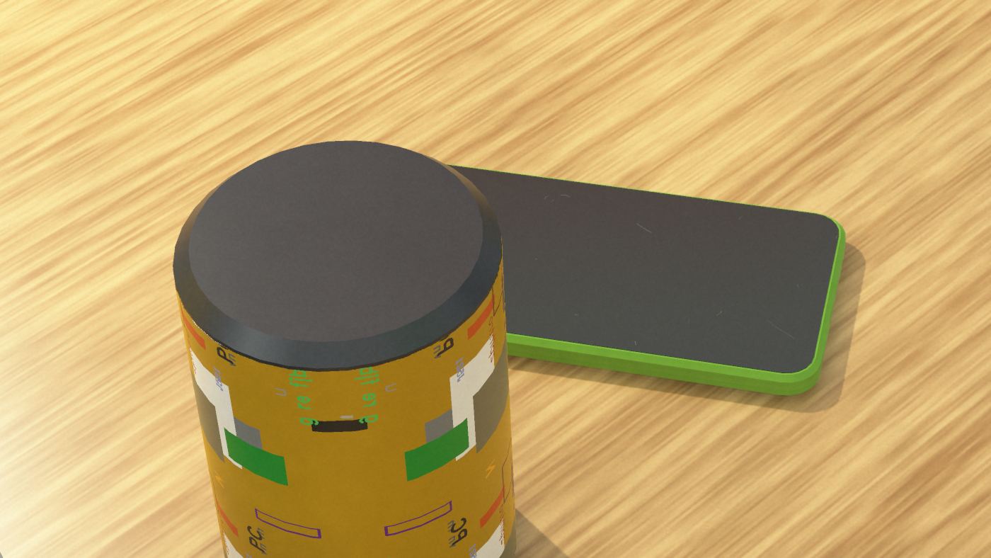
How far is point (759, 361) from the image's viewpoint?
64.2 centimetres

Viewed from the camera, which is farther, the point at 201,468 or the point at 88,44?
the point at 88,44

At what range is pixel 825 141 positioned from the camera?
2.355 ft

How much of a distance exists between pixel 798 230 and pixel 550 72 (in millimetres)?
110

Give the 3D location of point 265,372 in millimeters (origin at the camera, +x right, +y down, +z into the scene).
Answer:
(-50, 20, 514)

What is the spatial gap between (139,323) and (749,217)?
0.18 metres

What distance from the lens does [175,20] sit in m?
0.77

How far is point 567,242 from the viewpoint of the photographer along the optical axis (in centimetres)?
67.8

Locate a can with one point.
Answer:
(350, 357)

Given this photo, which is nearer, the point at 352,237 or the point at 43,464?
the point at 352,237

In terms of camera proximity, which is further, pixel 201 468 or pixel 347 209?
pixel 201 468

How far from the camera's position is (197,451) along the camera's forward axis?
63.7 cm

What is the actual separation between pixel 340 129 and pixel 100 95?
0.259ft

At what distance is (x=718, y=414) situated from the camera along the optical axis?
2.098 feet

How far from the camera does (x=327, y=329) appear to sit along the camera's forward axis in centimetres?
51.2

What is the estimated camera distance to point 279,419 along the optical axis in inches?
20.64

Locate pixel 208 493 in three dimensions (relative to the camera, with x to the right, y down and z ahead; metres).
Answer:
(-0.075, 0.056, 0.626)

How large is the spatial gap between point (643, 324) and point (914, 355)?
0.07m
